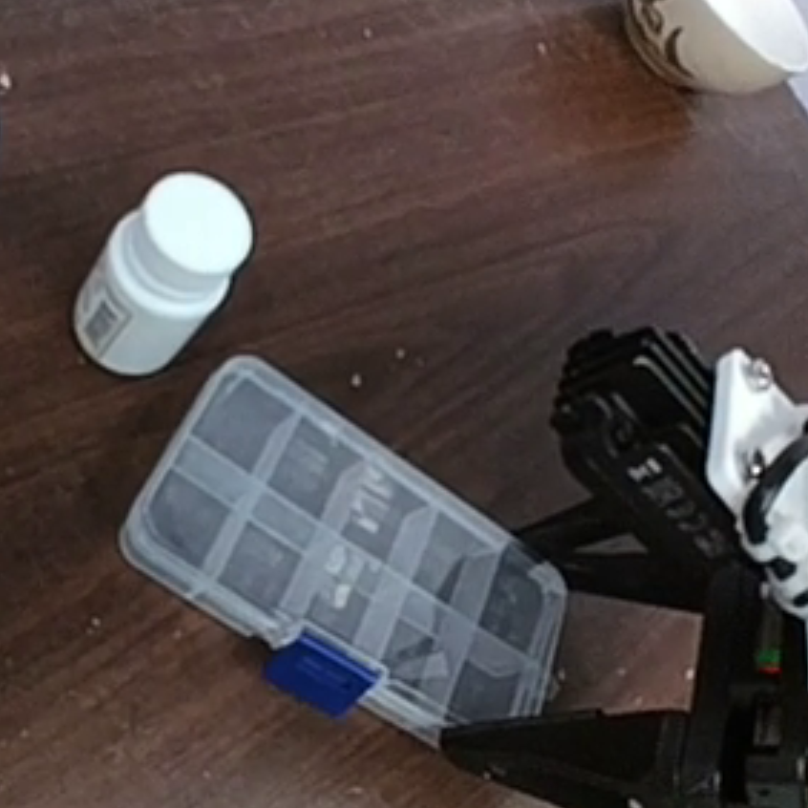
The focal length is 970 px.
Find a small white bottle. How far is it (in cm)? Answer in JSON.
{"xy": [179, 250], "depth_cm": 22.4}
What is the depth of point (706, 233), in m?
0.46
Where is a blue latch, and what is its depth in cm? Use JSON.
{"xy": [310, 669], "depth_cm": 25.0}
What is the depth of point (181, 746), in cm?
23.9
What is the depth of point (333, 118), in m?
0.35
